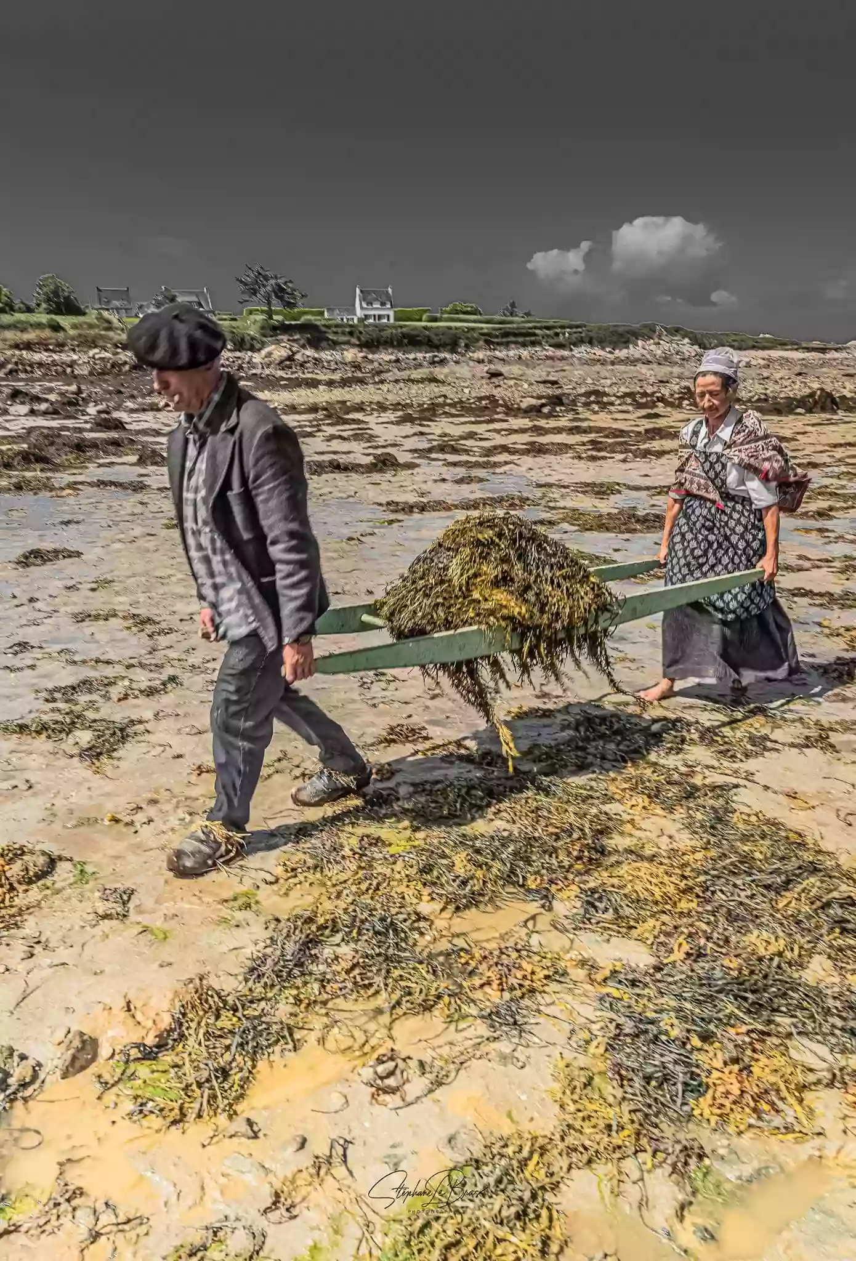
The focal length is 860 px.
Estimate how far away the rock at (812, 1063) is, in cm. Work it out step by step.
Endpoints: (797, 1037), (830, 1083)
Actual size ~ 18.4 cm
Size in pixels = sqrt((830 - 797)**2 + (1083 - 1037)**2) = 57 px
Depth = focal length * actual size / size in pixels = 860 * 18.4 / 57 = 277.6 cm
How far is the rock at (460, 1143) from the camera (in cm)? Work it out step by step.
Endpoints: (447, 1156), (476, 1129)
Actual size ~ 11.3 cm
Size in pixels = sqrt((476 - 447)**2 + (1156 - 1129)**2) = 40 px
Depth = focal length * actual size / size in pixels = 860 * 11.3 / 40 = 242.9 cm
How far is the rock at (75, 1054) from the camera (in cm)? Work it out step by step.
Endpoints: (73, 1029), (73, 1077)
Actual size ~ 15.2 cm
Size in pixels = 1077 - 1029 = 48 px
Depth = focal length * actual size / size in pixels = 860 * 15.2 / 48 = 272.3 cm
